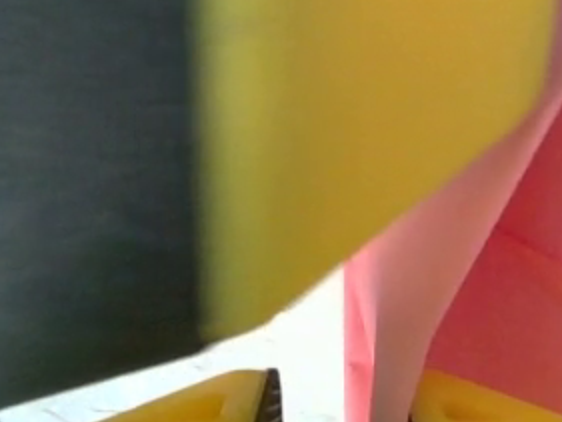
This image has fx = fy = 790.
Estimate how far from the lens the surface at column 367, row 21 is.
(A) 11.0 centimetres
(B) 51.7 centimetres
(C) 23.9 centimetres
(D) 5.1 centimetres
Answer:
D
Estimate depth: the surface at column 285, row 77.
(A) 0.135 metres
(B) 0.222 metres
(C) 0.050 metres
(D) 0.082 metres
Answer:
C
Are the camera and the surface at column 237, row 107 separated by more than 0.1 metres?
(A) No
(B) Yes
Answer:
A
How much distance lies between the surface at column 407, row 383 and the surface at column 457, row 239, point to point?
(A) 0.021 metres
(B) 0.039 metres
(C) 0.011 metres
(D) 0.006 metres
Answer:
A
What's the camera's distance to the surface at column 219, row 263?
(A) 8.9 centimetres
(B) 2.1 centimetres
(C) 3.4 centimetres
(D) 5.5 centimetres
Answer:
D
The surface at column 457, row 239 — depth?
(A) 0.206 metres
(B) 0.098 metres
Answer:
B
